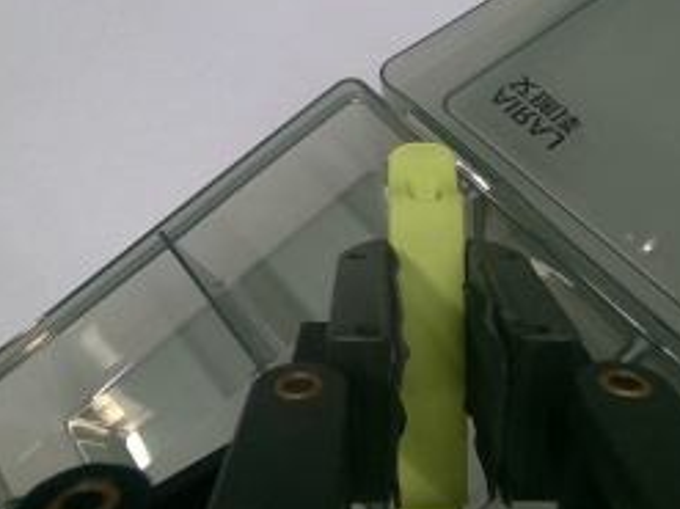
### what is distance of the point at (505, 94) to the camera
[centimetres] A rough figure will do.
18 centimetres

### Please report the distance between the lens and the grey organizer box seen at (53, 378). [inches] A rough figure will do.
6 inches

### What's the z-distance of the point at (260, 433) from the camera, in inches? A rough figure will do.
2 inches

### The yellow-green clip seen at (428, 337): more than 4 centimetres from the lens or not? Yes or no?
yes

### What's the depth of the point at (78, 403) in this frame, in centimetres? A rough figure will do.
18 centimetres

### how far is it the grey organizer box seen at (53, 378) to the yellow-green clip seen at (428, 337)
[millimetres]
118 millimetres

